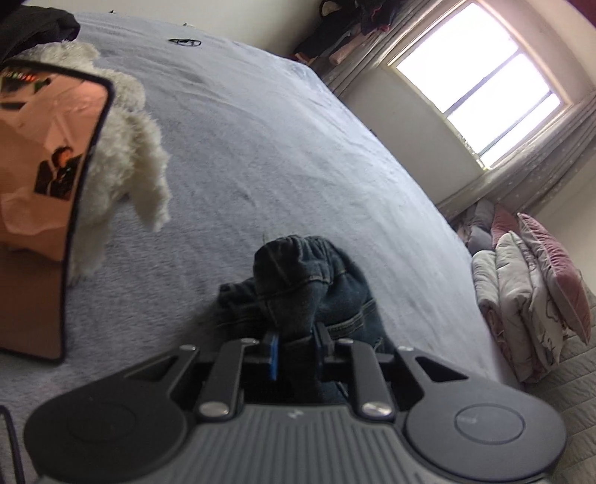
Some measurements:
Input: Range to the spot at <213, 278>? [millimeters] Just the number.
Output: 229
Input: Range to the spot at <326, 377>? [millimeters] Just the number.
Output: 100
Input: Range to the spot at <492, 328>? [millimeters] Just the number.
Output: 846
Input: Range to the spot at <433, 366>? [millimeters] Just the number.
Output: 81
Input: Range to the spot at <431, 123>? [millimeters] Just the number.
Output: 2016
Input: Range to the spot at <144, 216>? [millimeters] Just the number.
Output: 161
